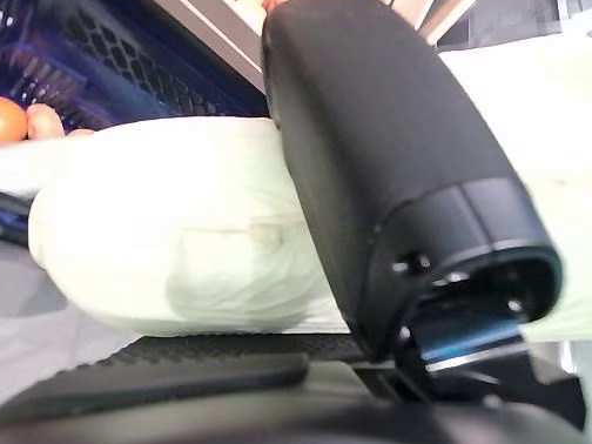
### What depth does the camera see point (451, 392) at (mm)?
In camera coordinates, point (451, 392) has a depth of 58 mm.

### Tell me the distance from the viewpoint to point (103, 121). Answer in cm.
From where the picture was taken, point (103, 121) is about 59.4 cm away.

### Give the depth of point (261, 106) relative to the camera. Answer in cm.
Point (261, 106) sits 56.3 cm from the camera.

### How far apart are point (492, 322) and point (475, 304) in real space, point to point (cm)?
Straight-line distance, point (492, 322) to point (475, 304): 0.4 cm.

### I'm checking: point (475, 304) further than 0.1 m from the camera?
No.

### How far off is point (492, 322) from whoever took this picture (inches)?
Point (492, 322) has a depth from the camera of 2.4 in.

